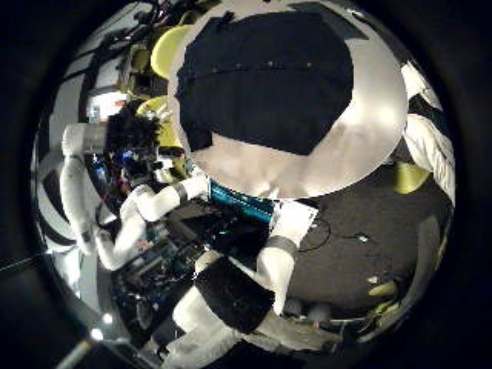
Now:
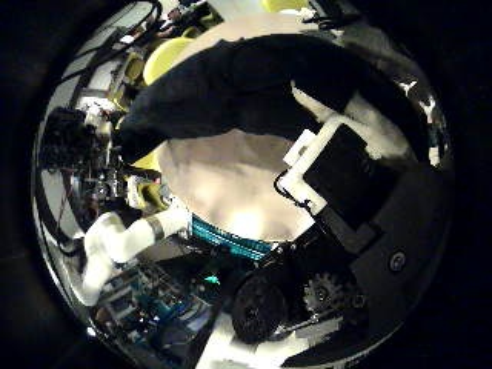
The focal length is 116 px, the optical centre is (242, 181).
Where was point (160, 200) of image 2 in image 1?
[185, 173]
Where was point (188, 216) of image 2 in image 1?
[207, 181]
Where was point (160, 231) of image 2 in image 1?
[184, 194]
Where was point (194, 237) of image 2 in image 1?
[213, 200]
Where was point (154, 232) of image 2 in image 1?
[179, 195]
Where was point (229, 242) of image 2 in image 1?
[240, 202]
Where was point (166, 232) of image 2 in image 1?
[189, 195]
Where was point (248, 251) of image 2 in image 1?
[255, 210]
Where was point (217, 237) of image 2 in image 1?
[231, 198]
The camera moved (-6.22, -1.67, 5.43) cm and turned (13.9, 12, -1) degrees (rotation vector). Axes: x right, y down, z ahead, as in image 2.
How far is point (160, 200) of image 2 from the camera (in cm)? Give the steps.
Same point in image 1: (185, 173)
Lens distortion: too large to triangulate
Depth by eye ≈ 141.8 cm
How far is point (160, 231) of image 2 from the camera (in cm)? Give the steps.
Same point in image 1: (184, 194)
Lens distortion: too large to triangulate
Depth by eye ≈ 32.1 cm
